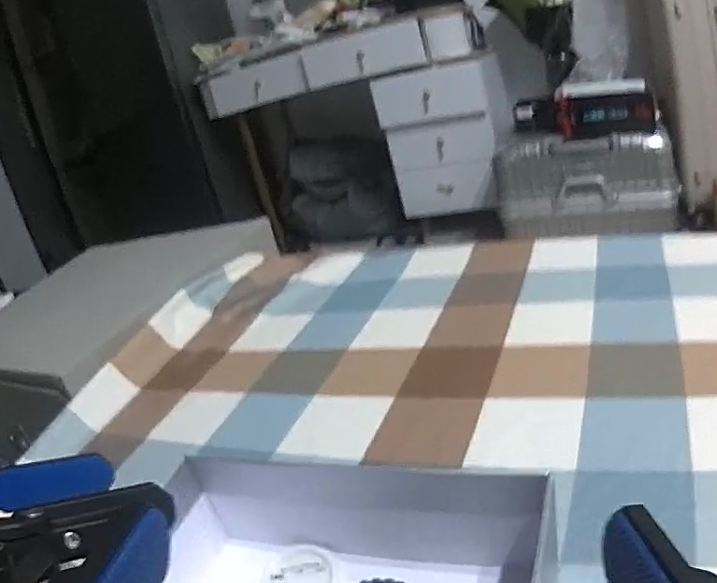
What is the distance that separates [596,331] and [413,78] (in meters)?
1.409

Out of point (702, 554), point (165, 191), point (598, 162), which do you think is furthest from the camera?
point (165, 191)

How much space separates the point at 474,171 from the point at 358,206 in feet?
1.501

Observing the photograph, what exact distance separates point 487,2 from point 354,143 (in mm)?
707

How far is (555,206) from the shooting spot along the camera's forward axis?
1397 millimetres

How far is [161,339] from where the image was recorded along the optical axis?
54.9 centimetres

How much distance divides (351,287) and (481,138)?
48.15 inches

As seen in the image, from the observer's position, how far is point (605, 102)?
4.138 ft

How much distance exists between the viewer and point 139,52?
6.129 ft

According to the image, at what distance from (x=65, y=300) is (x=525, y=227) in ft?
3.732

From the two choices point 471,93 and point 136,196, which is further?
point 136,196

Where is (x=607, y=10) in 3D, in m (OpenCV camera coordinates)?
(0.841, -0.999, 1.706)

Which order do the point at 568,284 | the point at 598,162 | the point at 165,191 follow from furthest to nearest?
the point at 165,191 > the point at 598,162 > the point at 568,284

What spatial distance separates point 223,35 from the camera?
2.148m

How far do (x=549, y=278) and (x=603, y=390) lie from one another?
173mm

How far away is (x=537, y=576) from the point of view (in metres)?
0.160

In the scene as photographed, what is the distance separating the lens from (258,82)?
5.941ft

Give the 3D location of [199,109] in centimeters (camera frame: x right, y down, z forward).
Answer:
(-58.1, -67.2, 198.2)

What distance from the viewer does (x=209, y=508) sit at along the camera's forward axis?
0.931 feet

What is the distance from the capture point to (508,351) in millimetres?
400

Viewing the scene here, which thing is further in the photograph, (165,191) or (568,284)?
(165,191)

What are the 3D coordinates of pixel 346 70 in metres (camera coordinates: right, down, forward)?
(-0.042, -0.675, 1.674)

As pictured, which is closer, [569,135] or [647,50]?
[569,135]
